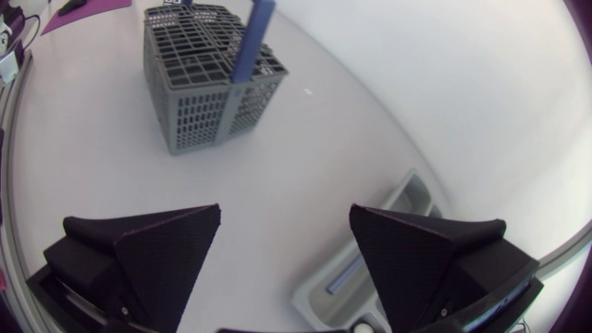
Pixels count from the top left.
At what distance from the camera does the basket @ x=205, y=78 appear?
Approx. 0.187m

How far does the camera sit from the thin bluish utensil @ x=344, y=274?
Approx. 0.258m

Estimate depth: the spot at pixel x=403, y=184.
Approx. 0.343m

